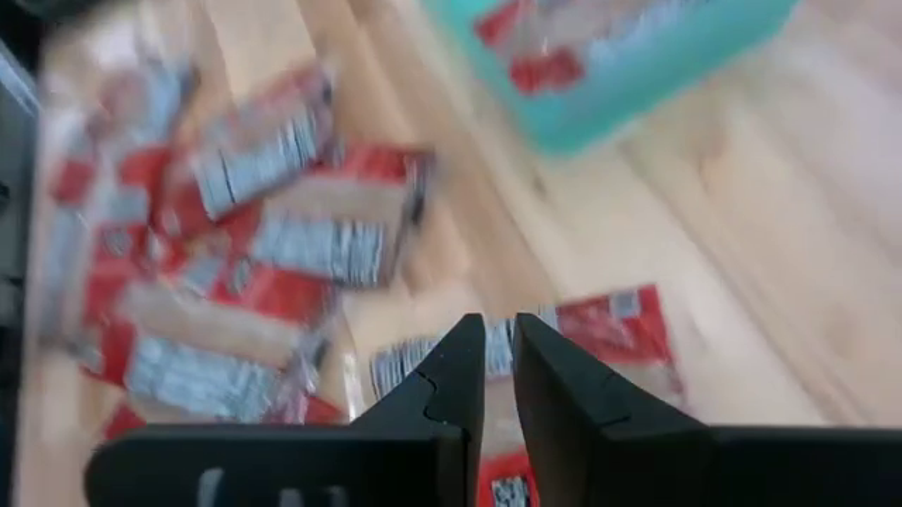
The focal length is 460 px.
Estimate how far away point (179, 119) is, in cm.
42.8
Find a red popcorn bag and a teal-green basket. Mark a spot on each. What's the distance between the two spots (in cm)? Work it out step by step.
Red popcorn bag: pixel (261, 145), depth ≈ 37.1 cm
Teal-green basket: pixel (565, 119), depth ≈ 24.7 cm
Offset across the image ≈ 21.8 cm
Depth offset = 37.1 − 24.7 = 12.4 cm
Total distance = √(offset across the image² + depth offset²) = √(21.8² + 12.4²) = 25.1 cm
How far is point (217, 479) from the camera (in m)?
0.035
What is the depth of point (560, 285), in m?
0.252
